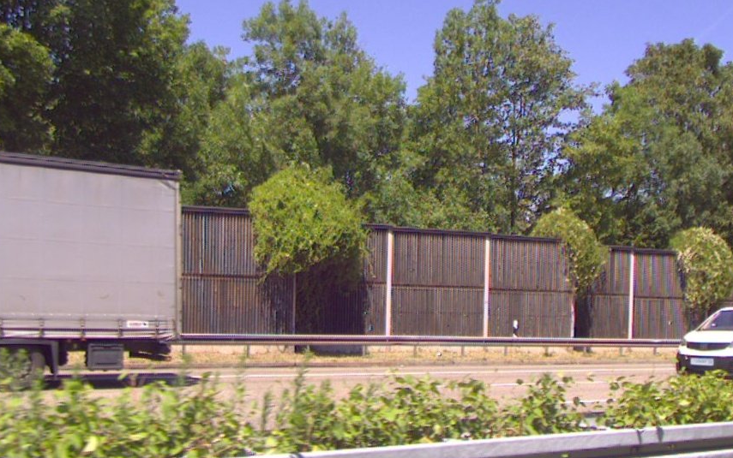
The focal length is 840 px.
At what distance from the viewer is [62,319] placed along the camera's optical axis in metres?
7.70

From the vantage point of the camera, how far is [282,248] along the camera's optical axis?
2473 cm

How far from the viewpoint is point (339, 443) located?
4.61 meters

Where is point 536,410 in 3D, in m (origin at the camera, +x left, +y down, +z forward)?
(-1.13, 1.17, 5.61)

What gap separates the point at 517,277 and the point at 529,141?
6.10 m

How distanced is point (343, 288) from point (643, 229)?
16977 mm

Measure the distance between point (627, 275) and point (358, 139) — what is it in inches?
513

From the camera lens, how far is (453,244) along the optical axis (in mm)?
30626

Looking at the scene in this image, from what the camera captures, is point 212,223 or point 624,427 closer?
point 624,427

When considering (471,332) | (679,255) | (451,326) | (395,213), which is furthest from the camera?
(679,255)

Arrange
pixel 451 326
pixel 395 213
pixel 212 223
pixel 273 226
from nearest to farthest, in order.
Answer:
pixel 212 223
pixel 273 226
pixel 451 326
pixel 395 213

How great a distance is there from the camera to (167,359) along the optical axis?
3.89 meters

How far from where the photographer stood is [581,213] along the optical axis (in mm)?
37580

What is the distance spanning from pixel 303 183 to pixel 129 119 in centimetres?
594

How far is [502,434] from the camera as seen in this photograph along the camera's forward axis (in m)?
4.77

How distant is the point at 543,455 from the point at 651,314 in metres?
33.2

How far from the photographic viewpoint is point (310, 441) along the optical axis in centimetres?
446

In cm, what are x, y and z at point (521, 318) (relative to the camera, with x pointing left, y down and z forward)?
(-581, 324, 3184)

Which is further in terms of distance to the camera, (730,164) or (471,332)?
(730,164)

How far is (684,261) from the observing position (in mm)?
36746

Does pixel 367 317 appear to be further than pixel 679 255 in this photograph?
No

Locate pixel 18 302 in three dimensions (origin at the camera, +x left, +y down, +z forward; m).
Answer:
(3.16, 0.64, 7.49)

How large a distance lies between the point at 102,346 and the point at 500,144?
28.3 metres
